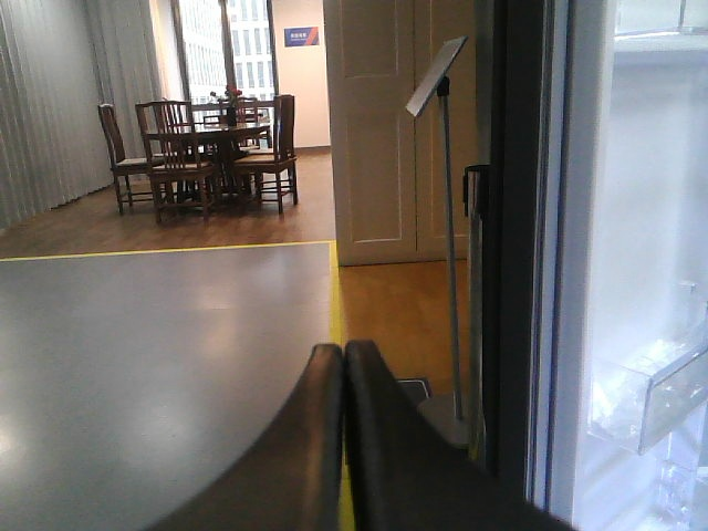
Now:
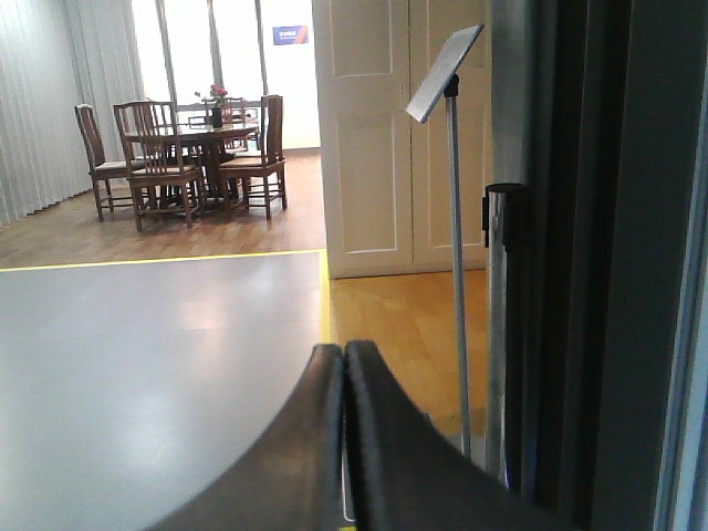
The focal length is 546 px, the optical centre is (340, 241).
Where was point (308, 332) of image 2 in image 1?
[318, 313]
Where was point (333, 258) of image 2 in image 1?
[342, 247]
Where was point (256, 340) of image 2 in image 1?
[271, 318]
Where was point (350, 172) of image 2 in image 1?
[358, 166]
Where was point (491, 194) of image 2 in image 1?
[470, 173]
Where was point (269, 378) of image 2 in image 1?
[284, 350]
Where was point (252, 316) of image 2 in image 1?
[267, 299]
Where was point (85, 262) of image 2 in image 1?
[110, 251]
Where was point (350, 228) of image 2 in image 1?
[357, 219]
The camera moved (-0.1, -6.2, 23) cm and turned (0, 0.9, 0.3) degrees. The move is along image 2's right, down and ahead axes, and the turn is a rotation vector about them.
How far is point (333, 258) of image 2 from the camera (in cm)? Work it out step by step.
Match in image 1: (342, 247)
Lens distortion: small
Without the rotation = (342, 247) rotated by (0, -0.9, -0.3) degrees = (333, 247)
Disparity in y = 247 - 258 = -11 px
Pixels from centre = 247 - 241 = 6 px
Depth = (focal length · move down - pixels from centre · move ahead) / disparity = (546 · (-6.2) - 6 · 23) / (-11) = (-3385.2 - 138) / (-11) = -3523.2 / (-11) = 320.3 cm
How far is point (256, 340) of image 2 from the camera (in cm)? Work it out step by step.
Match in image 1: (271, 318)
Lens distortion: small
Without the rotation = (271, 318) rotated by (0, -0.9, -0.3) degrees = (263, 319)
Disparity in y = 319 - 340 = -21 px
Pixels from centre = 319 - 241 = 78 px
Depth = (focal length · move down - pixels from centre · move ahead) / disparity = (546 · (-6.2) - 78 · 23) / (-21) = (-3385.2 - 1794) / (-21) = -5179.2 / (-21) = 246.6 cm
